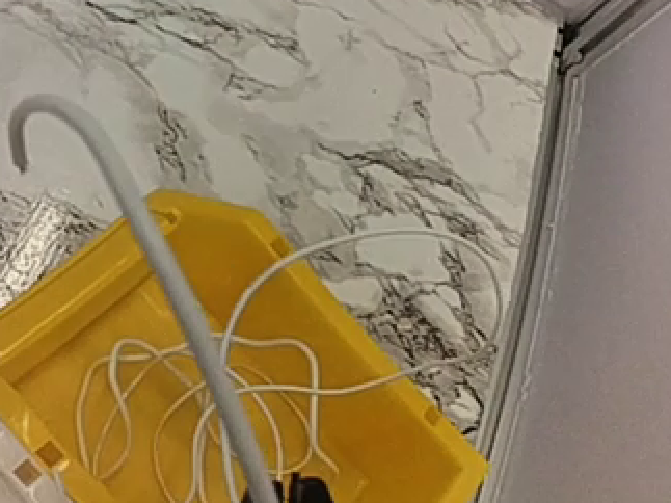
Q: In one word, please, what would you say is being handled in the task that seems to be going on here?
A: Cable
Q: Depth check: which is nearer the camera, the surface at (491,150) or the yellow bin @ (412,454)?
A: yellow bin @ (412,454)
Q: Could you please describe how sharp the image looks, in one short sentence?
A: The image looks somewhat soft and slightly blurry.
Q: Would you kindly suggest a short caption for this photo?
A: White cable in a yellow bin
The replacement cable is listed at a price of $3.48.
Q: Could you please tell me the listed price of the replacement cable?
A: $3.48
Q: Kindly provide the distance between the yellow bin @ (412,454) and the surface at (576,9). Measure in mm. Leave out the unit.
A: 435
